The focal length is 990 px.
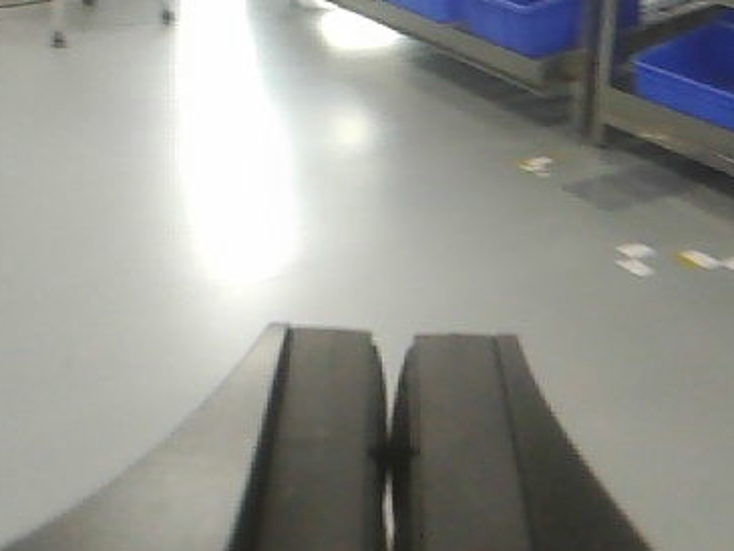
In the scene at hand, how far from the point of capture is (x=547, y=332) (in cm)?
192.2

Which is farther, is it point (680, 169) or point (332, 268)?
point (680, 169)

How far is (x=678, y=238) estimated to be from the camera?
2258mm

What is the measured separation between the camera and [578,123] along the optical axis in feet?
9.21

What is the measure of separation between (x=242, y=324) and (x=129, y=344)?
21.6cm

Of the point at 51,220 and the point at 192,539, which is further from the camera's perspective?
the point at 51,220

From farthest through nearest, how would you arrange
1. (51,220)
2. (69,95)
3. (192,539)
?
1. (69,95)
2. (51,220)
3. (192,539)

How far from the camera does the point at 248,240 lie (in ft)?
7.48

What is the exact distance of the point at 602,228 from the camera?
231.7cm

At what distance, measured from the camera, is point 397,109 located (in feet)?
10.00

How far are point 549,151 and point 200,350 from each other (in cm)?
127.2

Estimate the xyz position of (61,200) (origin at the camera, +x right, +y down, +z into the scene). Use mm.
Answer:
(-766, -190, 2484)

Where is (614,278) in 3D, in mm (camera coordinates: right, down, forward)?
(519, 5, 2101)

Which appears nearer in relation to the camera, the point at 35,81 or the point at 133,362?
the point at 133,362

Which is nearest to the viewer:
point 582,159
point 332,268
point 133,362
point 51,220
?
point 133,362

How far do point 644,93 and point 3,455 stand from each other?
5.779 feet

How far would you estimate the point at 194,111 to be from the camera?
9.986 feet

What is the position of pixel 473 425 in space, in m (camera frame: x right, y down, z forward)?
(0.010, 0.014, 0.096)

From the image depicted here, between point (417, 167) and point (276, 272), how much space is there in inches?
25.68

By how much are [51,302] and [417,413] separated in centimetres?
205.1

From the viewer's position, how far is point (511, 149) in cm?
274.8

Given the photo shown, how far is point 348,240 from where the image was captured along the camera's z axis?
7.456 ft

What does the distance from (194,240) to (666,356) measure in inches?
41.88
